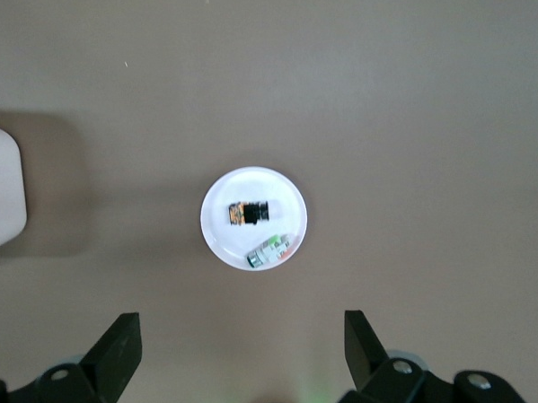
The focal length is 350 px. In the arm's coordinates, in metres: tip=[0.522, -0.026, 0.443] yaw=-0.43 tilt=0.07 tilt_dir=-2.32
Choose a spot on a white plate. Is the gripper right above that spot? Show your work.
White plate: at (251, 183)
Where the gripper would land: (261, 180)
Offset right in the image ≈ -0.016 m
Offset up in the image ≈ -0.005 m
Image right, in the arm's axes = (cos(yaw), sin(yaw)) = (cos(-0.43), sin(-0.43)) = (0.909, -0.417)
Image up, in the arm's axes = (-sin(yaw), cos(yaw)) = (0.417, 0.909)
Move = offset right · image right + offset up · image up = -0.016 · (0.909, -0.417) + (-0.005) · (0.417, 0.909) = (-0.017, 0.002) m
Target = tip + move = (0.522, -0.026) + (-0.017, 0.002) = (0.505, -0.024) m
Length of the move = √((-0.017)² + 0.002²) = 0.017 m
Lined up (within 0.02 m)? 0.017 < 0.02, so yes
